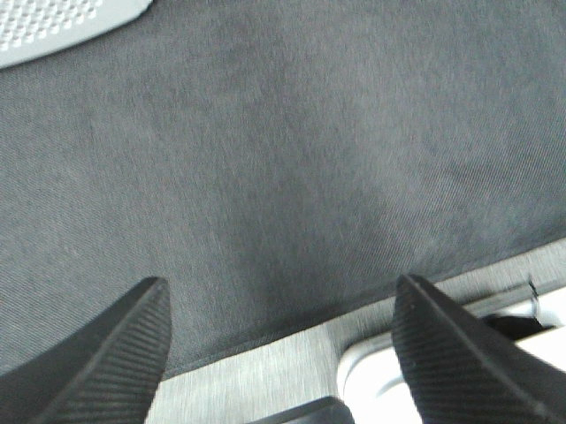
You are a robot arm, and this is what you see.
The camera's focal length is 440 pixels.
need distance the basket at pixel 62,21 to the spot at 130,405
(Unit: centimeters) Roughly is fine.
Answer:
approximately 33 centimeters
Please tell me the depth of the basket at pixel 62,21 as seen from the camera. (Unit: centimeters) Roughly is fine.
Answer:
approximately 34 centimeters
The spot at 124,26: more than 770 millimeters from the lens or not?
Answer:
no
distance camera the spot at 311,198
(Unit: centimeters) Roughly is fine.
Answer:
approximately 34 centimeters
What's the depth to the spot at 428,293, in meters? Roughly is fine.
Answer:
approximately 0.10 meters
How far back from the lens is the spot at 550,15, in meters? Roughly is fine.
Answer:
approximately 0.37 meters
